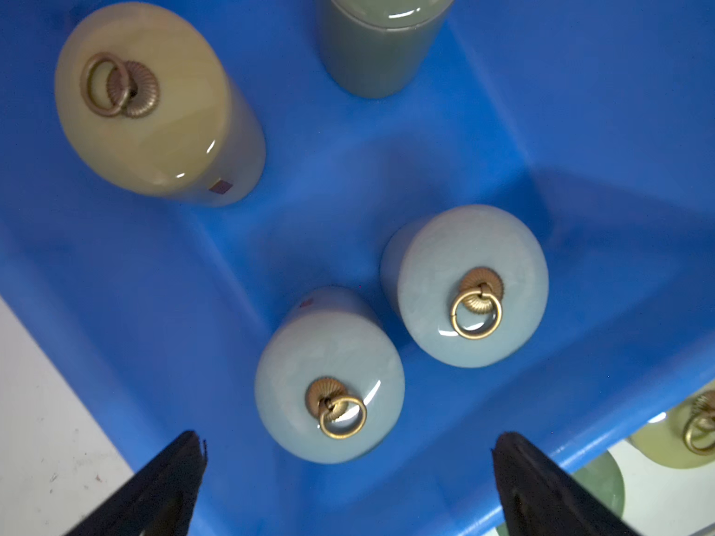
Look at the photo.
end effector line-up move for the blue basket at column 604, row 119 - 6 in to the right; 3 in up.
